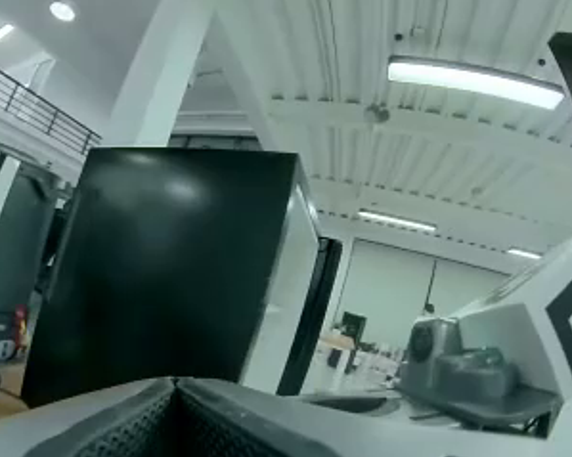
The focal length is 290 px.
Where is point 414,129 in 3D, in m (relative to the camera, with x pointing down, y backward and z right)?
(-1.151, -3.498, 1.553)

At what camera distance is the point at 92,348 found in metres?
0.351

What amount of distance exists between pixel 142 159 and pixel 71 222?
18.0cm

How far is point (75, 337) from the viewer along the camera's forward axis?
14.16 inches

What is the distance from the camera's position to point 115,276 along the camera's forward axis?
37.2cm

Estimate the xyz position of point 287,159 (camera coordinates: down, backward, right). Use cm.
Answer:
(-8.7, -37.3, 0.4)

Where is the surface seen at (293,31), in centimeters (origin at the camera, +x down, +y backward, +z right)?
(-191.2, -265.3, 18.8)

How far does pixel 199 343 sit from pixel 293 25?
306.2 cm

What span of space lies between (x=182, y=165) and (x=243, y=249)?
15.5 cm

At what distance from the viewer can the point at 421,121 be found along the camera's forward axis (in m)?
3.486

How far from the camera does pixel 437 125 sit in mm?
3451

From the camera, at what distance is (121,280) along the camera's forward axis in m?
0.368

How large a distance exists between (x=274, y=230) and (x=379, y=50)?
10.118ft

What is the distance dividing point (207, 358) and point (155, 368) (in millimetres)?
79

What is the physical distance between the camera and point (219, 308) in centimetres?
34.1

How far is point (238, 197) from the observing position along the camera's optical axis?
368 mm

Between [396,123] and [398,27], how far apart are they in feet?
4.161

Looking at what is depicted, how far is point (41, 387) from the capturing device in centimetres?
34.8
